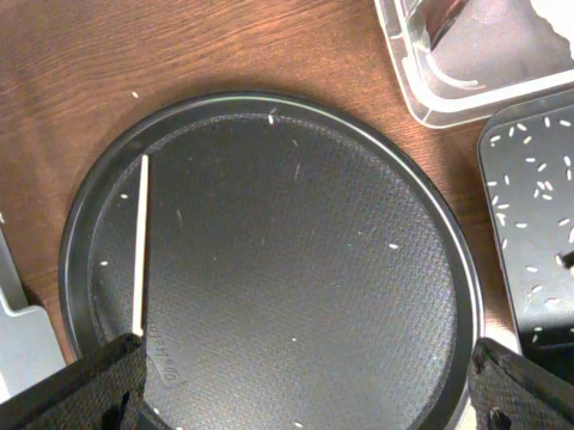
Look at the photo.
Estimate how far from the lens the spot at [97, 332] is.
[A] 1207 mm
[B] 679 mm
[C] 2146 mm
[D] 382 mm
D
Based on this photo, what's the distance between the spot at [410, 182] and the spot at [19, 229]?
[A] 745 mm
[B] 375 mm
B
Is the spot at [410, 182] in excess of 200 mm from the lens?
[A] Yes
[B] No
A
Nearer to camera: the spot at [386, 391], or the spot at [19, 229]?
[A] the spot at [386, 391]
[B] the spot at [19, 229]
A
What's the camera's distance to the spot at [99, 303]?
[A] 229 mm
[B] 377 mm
B
